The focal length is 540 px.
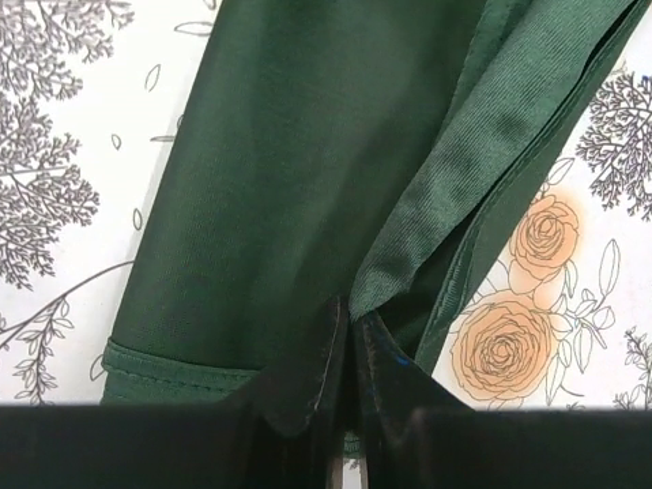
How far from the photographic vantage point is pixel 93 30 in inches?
5.46

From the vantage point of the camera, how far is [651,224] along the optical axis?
0.609 feet

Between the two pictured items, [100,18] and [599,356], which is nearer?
[100,18]

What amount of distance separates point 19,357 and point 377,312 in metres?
0.099

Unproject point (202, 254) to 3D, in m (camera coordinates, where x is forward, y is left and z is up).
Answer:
(0.147, 0.033, -0.003)

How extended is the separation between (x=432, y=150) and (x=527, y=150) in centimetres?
2.8

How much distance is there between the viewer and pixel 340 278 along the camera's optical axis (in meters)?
0.155

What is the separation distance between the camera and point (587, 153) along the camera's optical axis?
17.5 centimetres

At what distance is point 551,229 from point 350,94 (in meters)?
0.084

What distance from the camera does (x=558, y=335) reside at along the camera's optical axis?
0.609 feet

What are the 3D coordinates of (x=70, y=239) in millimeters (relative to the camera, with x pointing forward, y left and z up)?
(147, 69, 1)

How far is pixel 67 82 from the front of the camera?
14.0 centimetres

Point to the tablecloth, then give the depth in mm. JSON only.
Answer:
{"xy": [12, 82], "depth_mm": 137}

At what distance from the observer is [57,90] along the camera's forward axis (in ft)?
0.458

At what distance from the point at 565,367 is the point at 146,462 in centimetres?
18.7

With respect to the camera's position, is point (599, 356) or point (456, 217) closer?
point (456, 217)

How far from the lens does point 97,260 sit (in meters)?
0.149

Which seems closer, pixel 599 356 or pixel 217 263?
pixel 217 263
